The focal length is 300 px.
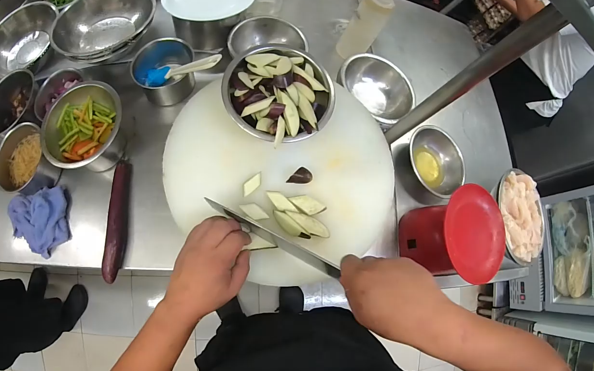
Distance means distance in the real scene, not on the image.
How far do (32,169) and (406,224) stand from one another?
73.0cm

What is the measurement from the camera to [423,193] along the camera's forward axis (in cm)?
59.8

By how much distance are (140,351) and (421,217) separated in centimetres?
49.1

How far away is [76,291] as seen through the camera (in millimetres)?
1005

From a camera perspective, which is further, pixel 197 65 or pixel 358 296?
pixel 197 65

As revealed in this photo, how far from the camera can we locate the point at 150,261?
1.500 ft

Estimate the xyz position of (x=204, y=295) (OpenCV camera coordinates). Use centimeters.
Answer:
(-10.7, 12.5, 31.4)

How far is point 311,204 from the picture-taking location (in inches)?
16.78

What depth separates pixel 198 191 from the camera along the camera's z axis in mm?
393

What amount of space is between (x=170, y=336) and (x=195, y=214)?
0.166 metres

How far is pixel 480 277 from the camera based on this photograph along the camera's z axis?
1.357 feet

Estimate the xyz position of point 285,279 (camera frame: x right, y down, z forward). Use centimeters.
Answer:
(-1.6, 14.0, 43.1)

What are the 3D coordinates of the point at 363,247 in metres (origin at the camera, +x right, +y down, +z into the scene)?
(0.100, 0.090, 0.432)

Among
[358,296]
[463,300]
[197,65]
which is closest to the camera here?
[358,296]

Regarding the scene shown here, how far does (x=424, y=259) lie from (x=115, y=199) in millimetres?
551

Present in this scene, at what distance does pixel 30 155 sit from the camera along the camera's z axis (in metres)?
0.398

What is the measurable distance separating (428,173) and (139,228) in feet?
1.937

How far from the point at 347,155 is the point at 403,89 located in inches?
9.30

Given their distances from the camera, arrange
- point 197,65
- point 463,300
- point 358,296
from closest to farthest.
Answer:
point 358,296 < point 197,65 < point 463,300

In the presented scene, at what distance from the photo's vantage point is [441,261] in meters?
0.466

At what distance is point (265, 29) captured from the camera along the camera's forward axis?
1.843ft
